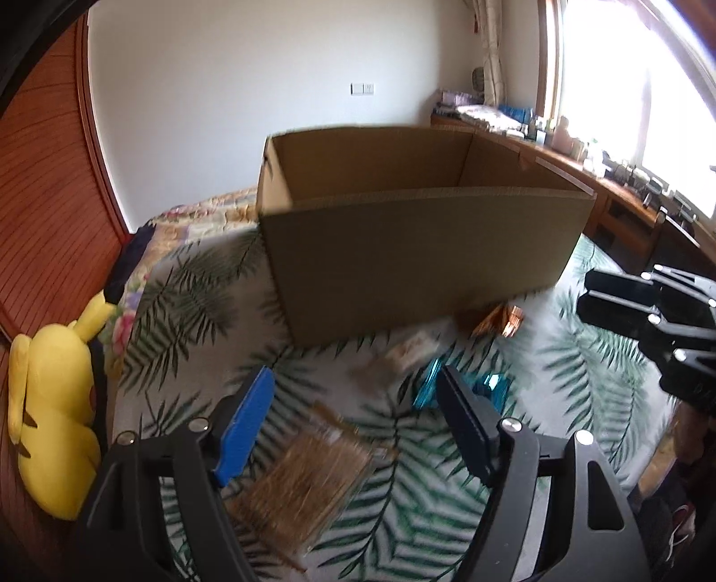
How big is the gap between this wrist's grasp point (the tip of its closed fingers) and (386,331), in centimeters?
9.9

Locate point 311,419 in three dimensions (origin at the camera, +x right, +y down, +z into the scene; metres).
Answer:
(-0.030, 0.081, 0.169)

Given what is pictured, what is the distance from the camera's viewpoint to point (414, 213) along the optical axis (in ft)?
0.484

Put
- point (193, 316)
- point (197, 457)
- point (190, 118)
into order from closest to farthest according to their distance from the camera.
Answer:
point (197, 457)
point (193, 316)
point (190, 118)

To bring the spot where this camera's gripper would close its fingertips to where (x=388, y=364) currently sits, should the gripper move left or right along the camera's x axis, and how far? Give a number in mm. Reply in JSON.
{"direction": "right", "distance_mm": 23}

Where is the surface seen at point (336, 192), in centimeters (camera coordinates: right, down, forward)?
(-2.7, -14.6, 36.1)

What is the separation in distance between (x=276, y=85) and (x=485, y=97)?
1.473 metres

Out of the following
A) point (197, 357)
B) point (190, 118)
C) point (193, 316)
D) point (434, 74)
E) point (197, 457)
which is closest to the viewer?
point (197, 457)

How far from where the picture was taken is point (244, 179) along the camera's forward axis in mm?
1742

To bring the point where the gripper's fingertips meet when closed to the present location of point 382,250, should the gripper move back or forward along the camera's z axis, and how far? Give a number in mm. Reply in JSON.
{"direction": "forward", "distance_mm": 32}

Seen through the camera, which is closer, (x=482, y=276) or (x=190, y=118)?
(x=482, y=276)

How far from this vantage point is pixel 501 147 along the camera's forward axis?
296 millimetres

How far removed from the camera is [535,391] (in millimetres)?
178

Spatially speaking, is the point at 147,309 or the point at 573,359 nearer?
the point at 573,359

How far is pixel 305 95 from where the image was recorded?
147.3cm

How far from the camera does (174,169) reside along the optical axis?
1.463 m

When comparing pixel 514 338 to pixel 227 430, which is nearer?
pixel 227 430

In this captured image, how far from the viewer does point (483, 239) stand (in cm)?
17.8

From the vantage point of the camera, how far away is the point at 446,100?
161.0 cm

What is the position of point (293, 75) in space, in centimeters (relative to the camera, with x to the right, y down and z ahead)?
(-41.5, -146.8, 134.4)

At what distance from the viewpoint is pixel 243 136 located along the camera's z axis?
1527 millimetres

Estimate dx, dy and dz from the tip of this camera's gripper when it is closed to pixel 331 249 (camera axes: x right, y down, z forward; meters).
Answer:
(-0.014, -0.062, 0.022)

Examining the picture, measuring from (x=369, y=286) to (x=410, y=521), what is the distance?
6.09 inches

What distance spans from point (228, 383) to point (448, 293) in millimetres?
188

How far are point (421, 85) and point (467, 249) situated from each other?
220.0 centimetres

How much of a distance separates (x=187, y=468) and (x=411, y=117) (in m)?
2.329

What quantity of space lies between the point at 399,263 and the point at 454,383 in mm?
94
